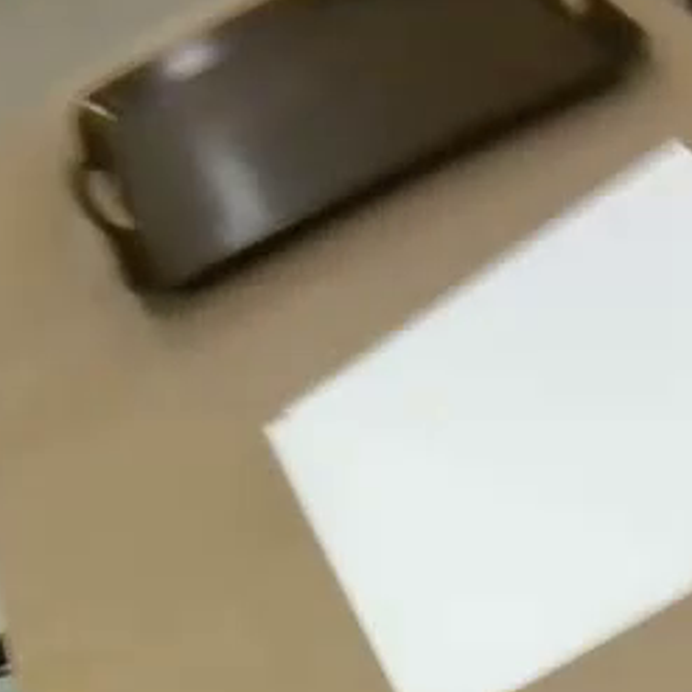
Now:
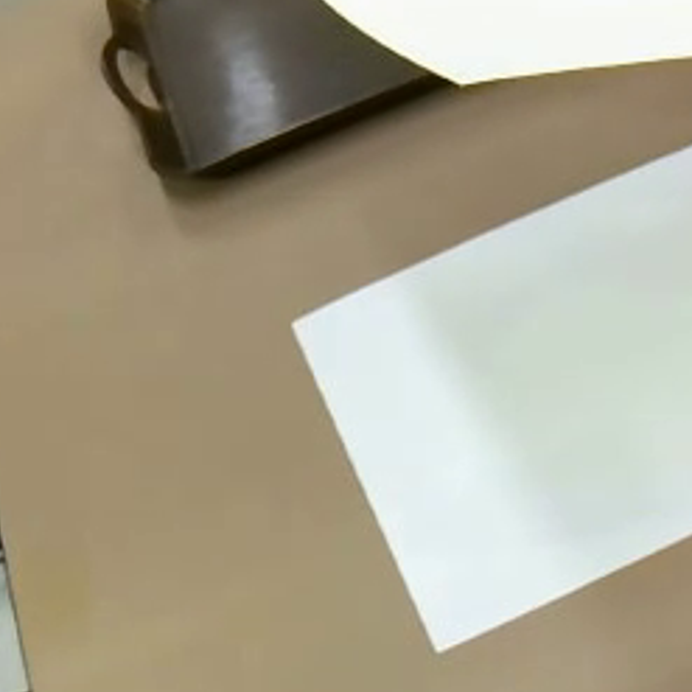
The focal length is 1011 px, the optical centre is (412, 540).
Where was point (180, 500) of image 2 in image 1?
[174, 606]
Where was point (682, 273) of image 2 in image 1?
[640, 351]
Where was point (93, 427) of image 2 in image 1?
[89, 540]
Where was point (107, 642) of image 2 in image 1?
out of view
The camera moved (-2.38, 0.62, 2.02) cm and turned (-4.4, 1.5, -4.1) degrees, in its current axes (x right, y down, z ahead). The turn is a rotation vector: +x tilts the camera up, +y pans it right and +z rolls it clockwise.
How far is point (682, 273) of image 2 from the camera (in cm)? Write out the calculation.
In image 1: (640, 351)
Lens distortion: too large to triangulate
Depth ≈ 50.4 cm
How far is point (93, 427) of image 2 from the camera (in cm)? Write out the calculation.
In image 1: (89, 540)
Lens distortion: too large to triangulate
Depth ≈ 54.2 cm
